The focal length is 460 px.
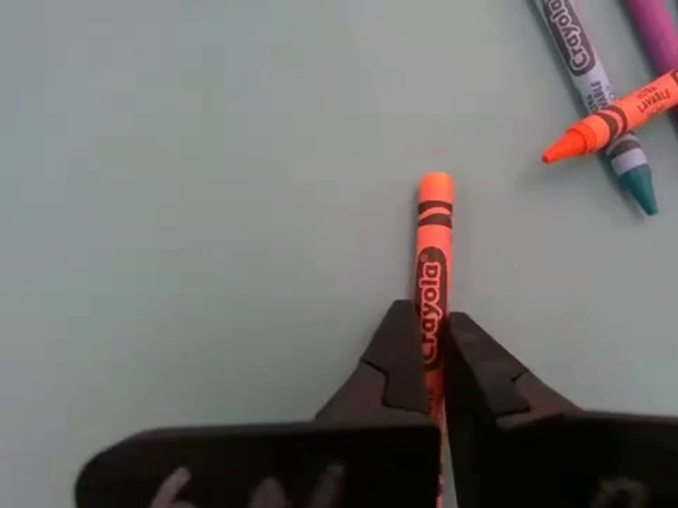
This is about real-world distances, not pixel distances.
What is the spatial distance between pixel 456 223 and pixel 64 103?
0.090 metres

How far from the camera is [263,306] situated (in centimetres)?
9.9

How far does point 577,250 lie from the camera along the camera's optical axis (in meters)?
0.104

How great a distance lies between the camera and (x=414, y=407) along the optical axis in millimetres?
64

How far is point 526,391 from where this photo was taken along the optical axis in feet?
0.221

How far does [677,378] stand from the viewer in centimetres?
9.9

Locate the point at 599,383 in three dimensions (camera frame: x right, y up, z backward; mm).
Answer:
(59, -29, -98)

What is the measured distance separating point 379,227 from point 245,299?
33 millimetres

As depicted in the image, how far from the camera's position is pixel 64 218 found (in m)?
0.101

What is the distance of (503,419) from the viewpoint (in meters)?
0.061

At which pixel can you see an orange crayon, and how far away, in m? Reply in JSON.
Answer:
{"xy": [431, 265], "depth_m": 0.101}

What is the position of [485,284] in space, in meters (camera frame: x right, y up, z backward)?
(0.033, -0.007, -0.102)

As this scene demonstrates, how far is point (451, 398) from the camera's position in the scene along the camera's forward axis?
87 mm

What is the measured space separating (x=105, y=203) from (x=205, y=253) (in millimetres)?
23

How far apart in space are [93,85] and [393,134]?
0.221ft
